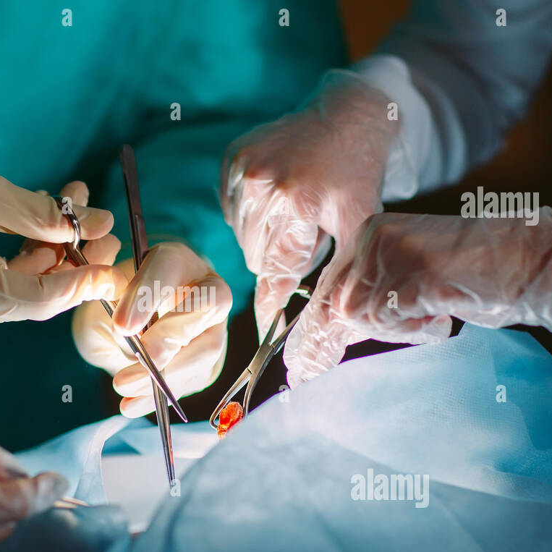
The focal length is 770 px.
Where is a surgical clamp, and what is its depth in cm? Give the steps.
Position in the image: (258, 361)
Opposite edges: (215, 427), (307, 286)
Apparent size = √((307 − 215)² + (427 − 286)²) = 168 px
Physical size ≈ 13.0 cm
Distance = focal length × physical size ÷ apparent size = 770 × 13.0 ÷ 168 = 59.6 cm
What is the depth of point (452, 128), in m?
0.765
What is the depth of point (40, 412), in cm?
70.8
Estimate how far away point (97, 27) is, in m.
0.643
